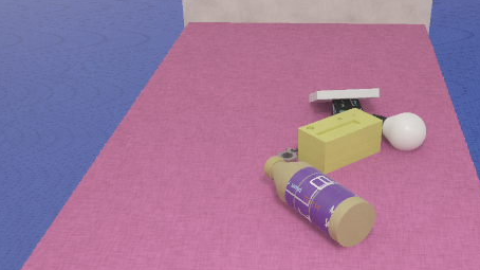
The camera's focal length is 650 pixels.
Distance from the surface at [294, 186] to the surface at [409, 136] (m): 0.228
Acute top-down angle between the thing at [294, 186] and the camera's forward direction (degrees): 31
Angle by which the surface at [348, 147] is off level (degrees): 90
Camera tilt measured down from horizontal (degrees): 26
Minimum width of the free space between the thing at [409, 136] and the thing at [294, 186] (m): 0.163
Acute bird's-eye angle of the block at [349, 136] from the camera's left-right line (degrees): 35
